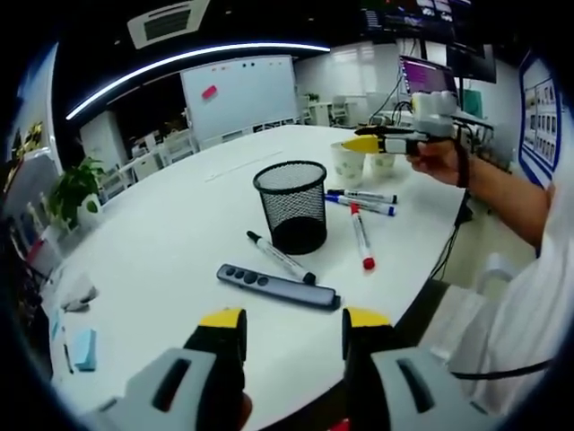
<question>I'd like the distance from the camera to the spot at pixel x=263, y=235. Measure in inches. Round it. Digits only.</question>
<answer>11</answer>
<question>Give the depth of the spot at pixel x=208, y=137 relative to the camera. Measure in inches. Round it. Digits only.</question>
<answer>46</answer>
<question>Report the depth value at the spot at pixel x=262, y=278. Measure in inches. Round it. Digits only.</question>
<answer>8</answer>
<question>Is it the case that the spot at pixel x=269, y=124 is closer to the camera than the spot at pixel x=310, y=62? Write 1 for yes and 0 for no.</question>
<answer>1</answer>
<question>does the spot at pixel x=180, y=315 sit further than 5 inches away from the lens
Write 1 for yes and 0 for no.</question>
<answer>1</answer>
